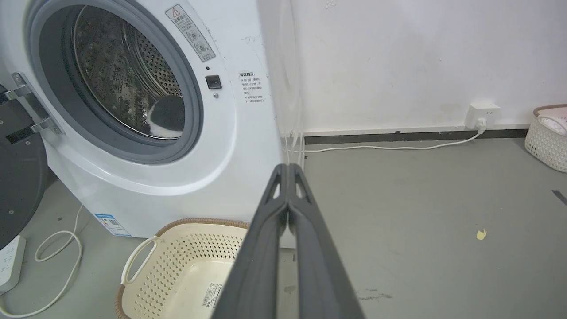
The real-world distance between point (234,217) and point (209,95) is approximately 29.8 centimetres.
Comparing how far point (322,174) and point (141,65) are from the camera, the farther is point (322,174).
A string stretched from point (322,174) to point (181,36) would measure 65.8 centimetres.
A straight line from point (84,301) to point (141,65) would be 65.8 centimetres long.
